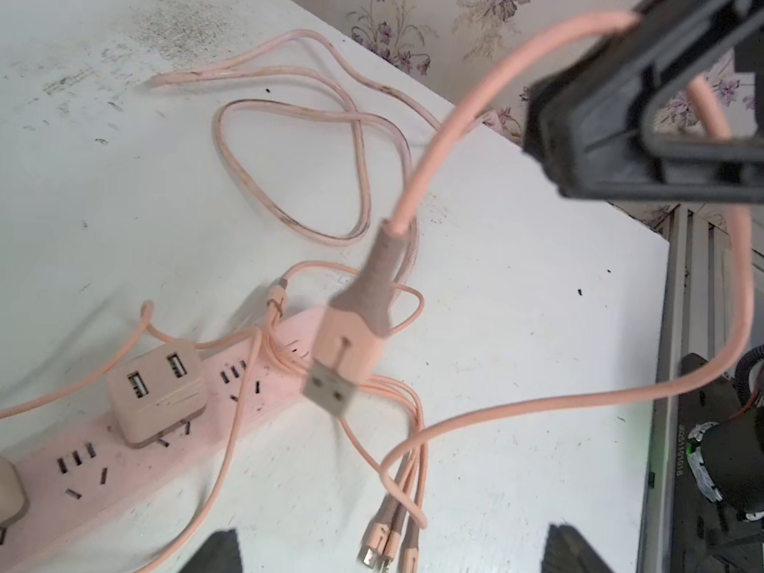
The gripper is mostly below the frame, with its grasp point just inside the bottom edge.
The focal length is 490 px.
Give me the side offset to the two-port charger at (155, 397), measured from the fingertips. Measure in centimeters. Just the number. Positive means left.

+11.2

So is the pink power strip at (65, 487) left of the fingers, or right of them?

left

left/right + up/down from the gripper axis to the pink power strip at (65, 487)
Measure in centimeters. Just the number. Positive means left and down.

[+15.9, +10.1]

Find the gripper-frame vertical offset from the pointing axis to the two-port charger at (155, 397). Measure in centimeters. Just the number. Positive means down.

+6.0

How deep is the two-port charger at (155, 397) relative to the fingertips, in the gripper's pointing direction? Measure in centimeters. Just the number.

11.5

